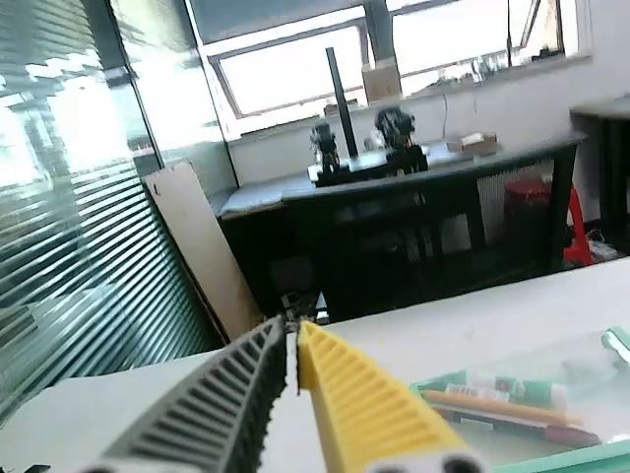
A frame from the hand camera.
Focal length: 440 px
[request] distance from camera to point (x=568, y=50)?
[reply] Roughly 2.05 m
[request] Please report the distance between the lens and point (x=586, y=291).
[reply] Roughly 0.57 m
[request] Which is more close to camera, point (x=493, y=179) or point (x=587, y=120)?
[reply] Point (x=493, y=179)
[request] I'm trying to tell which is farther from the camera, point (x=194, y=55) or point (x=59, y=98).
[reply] Point (x=194, y=55)
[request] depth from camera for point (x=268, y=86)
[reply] Roughly 2.12 m
